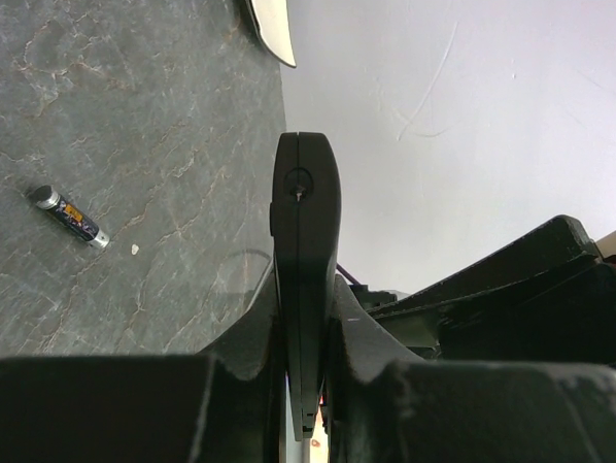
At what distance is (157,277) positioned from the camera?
26.7 cm

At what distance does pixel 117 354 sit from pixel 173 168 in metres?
0.133

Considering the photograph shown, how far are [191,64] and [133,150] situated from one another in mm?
117

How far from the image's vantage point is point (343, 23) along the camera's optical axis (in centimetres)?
62.8

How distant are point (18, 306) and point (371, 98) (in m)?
0.607

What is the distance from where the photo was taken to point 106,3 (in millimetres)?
223

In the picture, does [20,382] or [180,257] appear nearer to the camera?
[20,382]

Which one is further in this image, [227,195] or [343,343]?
[227,195]

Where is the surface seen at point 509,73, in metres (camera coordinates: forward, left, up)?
(0.628, -0.318, 0.249)

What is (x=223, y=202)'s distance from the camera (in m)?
0.385

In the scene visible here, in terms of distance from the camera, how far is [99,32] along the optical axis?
0.217m

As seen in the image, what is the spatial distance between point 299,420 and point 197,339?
226 millimetres

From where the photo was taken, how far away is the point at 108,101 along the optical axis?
0.223 metres

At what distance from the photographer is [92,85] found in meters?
0.210

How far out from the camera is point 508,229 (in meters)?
0.733

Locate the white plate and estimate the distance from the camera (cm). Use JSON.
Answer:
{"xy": [270, 27], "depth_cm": 52.3}

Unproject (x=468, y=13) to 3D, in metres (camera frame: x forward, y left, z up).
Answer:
(0.603, -0.243, 0.329)

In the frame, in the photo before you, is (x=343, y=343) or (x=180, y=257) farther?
(x=180, y=257)
